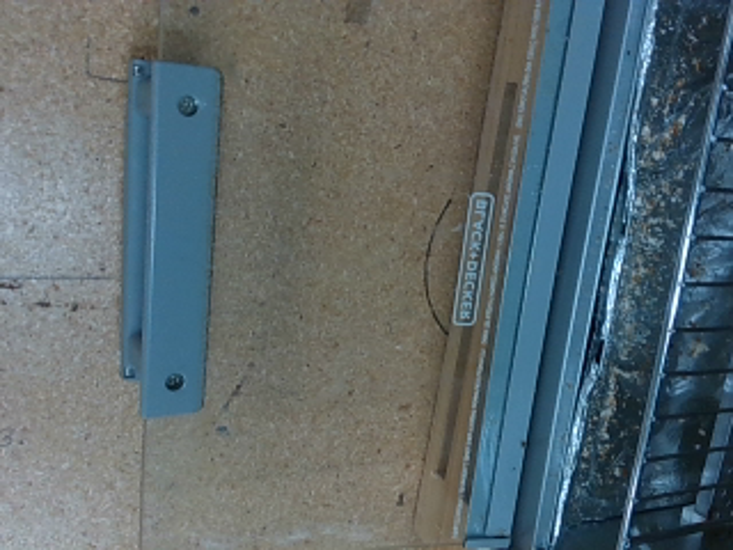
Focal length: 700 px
How far are point (376, 365) and point (484, 294) from each other? (Unit: centimeters)
=> 9 centimetres.
How far away from the viewer does point (376, 365) sit? (Unit: centimeters)
=> 38 centimetres.
Point (429, 360) and point (422, 475): distance? (Unit: centimeters)
=> 7 centimetres.
From the camera, how far is point (273, 154)? (Unit: centimeters)
=> 32 centimetres.
Could you estimate how far point (422, 475) is from the camera? (Unit: centimeters)
=> 41 centimetres.
